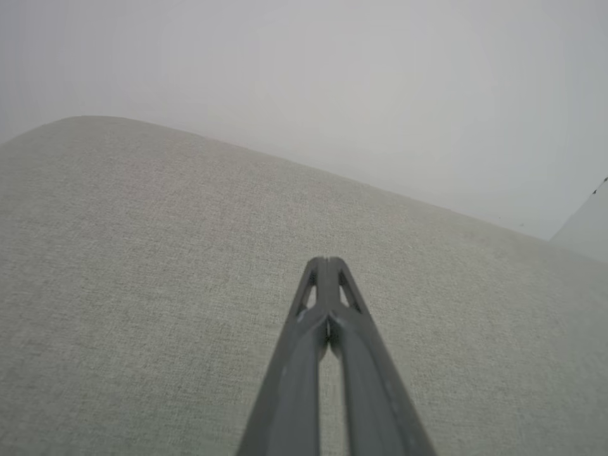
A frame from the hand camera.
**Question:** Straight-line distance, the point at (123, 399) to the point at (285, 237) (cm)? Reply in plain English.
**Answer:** My estimate is 18.5 centimeters.

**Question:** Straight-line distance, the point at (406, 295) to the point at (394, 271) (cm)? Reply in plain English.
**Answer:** My estimate is 3.1 centimeters.

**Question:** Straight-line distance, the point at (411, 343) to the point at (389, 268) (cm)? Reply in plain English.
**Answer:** My estimate is 8.4 centimeters.

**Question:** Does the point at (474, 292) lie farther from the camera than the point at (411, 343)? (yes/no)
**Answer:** yes

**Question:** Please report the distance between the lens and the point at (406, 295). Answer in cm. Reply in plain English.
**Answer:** That's 28.6 centimeters.

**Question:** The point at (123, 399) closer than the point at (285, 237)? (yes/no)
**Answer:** yes

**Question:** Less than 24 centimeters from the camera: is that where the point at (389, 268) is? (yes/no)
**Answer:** no

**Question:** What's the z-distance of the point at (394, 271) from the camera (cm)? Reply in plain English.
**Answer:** Roughly 30.9 centimeters from the viewpoint.

